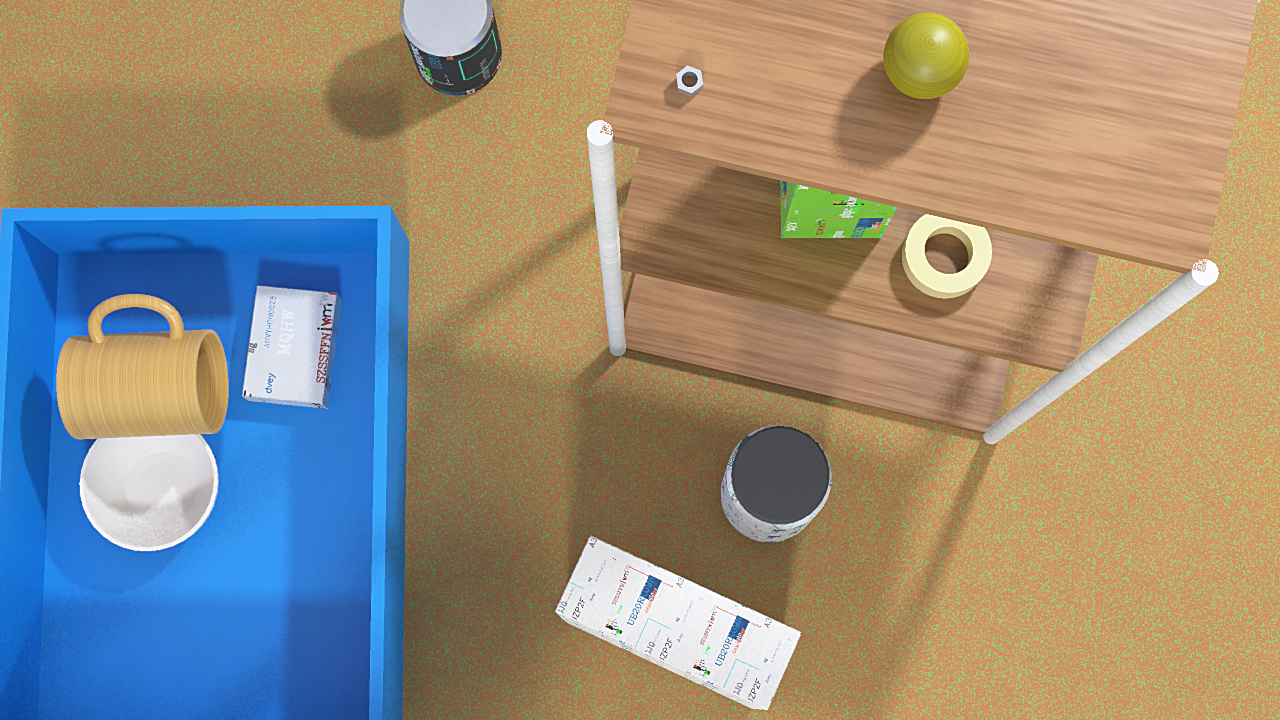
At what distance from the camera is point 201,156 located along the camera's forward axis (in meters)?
1.64

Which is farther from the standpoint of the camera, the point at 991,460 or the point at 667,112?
the point at 991,460

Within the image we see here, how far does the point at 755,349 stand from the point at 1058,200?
62.2 cm

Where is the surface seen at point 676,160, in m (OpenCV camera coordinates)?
(0.024, -0.134, 1.309)

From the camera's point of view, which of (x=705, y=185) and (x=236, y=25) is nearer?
(x=705, y=185)

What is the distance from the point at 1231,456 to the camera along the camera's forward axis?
159.1 cm

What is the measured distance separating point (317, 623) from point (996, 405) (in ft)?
1.89

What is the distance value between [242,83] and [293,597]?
0.43m

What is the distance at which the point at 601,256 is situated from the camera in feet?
4.12

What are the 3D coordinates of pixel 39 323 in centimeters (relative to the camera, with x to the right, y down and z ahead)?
(-48.1, -2.9, 156.7)

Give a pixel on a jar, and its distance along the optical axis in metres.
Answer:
[775,483], 1.442 metres

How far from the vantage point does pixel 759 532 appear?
1.50 m

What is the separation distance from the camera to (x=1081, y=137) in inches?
39.21

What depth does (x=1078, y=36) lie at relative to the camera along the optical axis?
1.00 m

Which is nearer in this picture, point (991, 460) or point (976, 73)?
point (976, 73)

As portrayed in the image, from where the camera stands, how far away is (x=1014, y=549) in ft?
5.18

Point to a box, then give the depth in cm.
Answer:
(677, 624), 136.5 cm

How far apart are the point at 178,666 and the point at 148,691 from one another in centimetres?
3.0

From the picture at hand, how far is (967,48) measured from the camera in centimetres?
97.3
